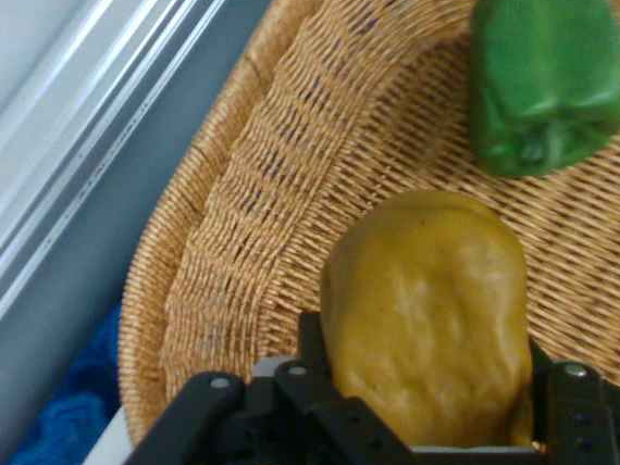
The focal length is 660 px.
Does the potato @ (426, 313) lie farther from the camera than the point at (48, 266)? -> no
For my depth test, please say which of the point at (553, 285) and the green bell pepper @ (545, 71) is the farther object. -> point at (553, 285)
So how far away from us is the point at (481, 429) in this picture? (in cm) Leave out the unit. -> 13.8
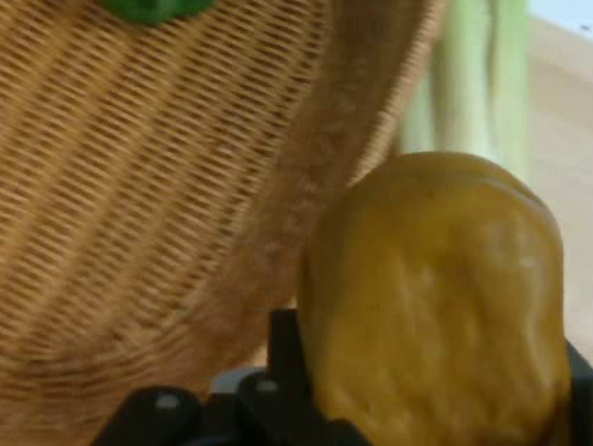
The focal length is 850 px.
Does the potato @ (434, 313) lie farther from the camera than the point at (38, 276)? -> no
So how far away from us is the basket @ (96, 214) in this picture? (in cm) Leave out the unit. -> 40.5
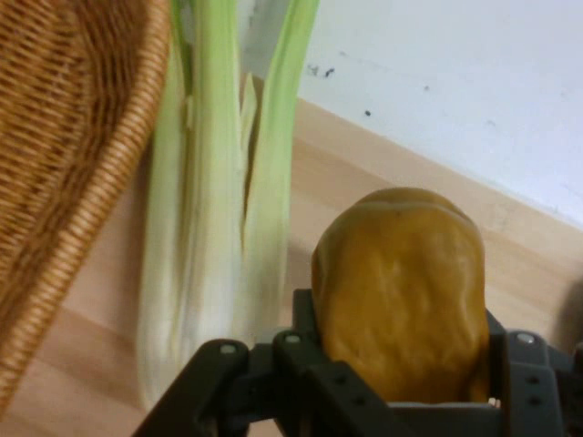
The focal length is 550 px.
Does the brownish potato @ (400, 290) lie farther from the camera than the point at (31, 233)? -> no
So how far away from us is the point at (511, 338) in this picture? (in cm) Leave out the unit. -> 13.2
